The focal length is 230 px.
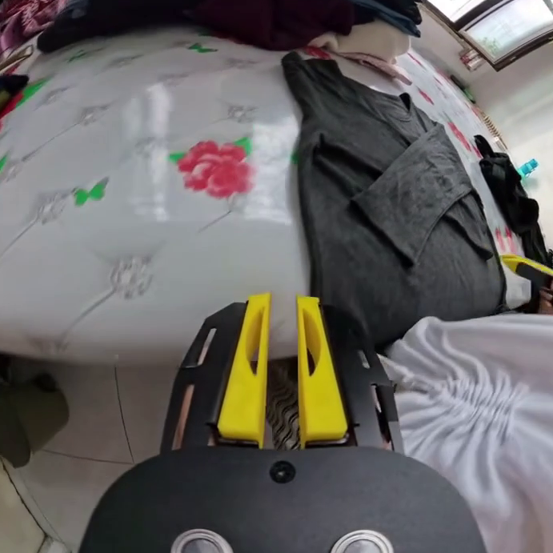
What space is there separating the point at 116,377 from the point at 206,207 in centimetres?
92.1

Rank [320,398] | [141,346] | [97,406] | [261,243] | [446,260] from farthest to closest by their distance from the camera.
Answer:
[97,406]
[446,260]
[261,243]
[141,346]
[320,398]

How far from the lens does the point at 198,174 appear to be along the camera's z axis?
206 millimetres

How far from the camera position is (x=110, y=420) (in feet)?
2.19

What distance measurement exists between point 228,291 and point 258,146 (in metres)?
0.17

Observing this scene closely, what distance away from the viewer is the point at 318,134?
9.63 inches

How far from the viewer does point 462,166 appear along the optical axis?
16.60 inches

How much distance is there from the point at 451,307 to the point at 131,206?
0.43 m

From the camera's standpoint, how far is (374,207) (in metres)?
0.26

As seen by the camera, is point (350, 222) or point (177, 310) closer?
point (177, 310)

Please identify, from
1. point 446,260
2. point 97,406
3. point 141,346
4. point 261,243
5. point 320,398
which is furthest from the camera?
point 97,406

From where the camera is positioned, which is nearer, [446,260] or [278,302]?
[278,302]

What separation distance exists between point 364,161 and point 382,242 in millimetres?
118

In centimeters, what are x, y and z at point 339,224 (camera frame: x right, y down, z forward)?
(6.8, -5.8, 23.7)

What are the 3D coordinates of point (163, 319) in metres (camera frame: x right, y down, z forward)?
(-0.091, 0.033, 0.166)

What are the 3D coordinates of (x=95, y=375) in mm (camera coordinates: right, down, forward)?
(-759, 388, 698)

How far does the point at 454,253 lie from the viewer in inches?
12.13

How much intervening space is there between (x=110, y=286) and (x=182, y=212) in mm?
89

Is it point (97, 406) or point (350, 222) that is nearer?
point (350, 222)

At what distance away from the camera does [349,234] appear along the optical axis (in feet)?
0.78

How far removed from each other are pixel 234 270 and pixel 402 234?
224 millimetres

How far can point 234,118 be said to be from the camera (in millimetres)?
239

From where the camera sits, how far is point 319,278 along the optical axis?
0.21 m
